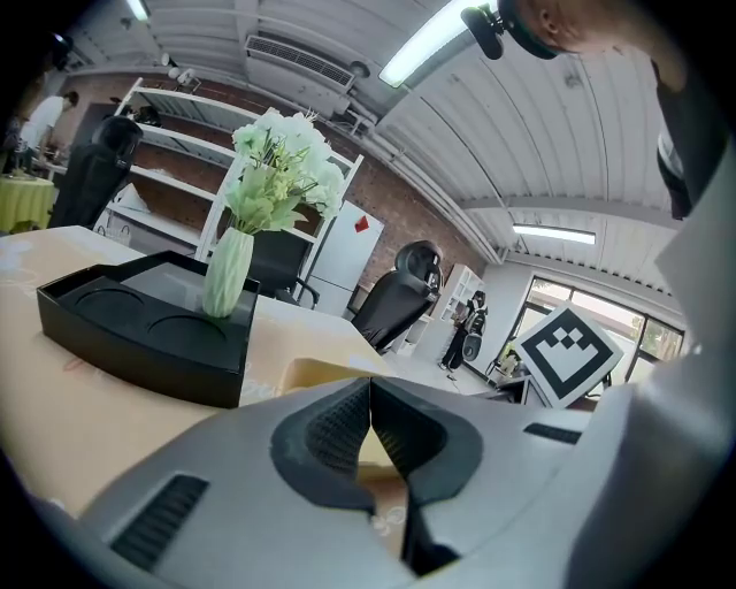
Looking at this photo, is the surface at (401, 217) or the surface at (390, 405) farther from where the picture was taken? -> surface at (401, 217)
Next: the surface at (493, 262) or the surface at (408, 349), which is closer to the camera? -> surface at (408, 349)
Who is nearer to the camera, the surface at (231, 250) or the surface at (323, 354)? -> surface at (231, 250)
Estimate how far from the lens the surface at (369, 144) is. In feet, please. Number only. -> 6.0
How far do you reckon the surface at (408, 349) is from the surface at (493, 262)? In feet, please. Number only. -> 9.9
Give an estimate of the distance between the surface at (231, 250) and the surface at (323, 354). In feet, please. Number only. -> 0.7
